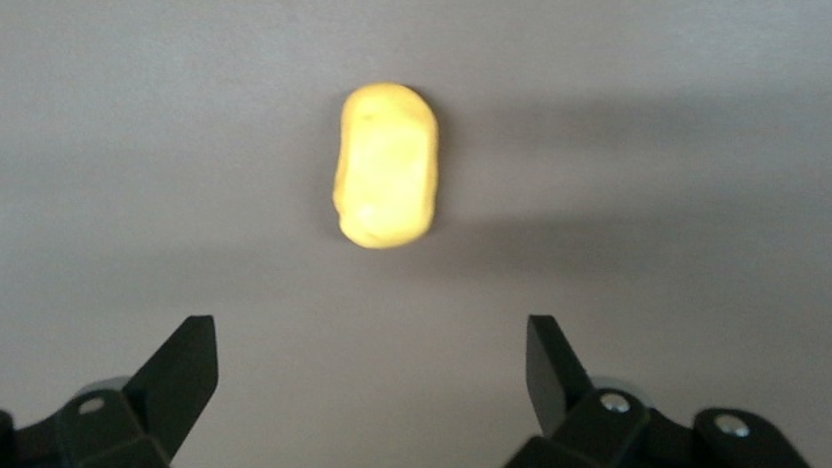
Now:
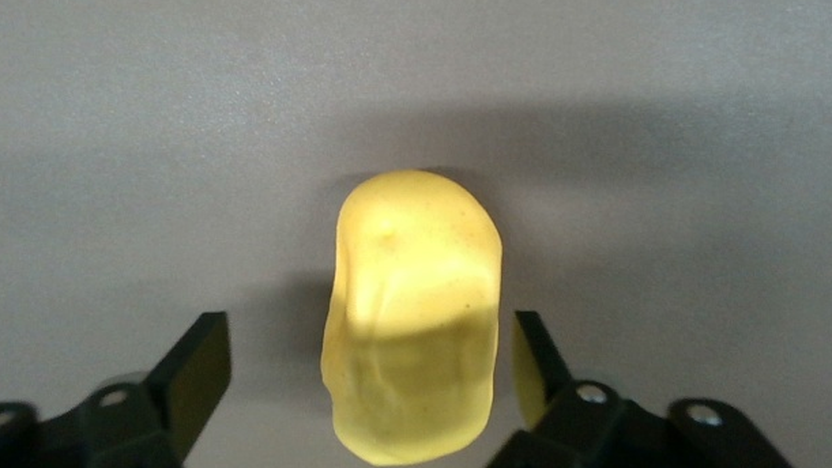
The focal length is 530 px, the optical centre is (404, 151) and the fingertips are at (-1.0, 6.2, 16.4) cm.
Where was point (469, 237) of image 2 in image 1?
[413, 115]
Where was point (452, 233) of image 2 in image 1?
[403, 111]
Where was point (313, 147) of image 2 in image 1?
[324, 74]
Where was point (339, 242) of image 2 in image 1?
[343, 126]
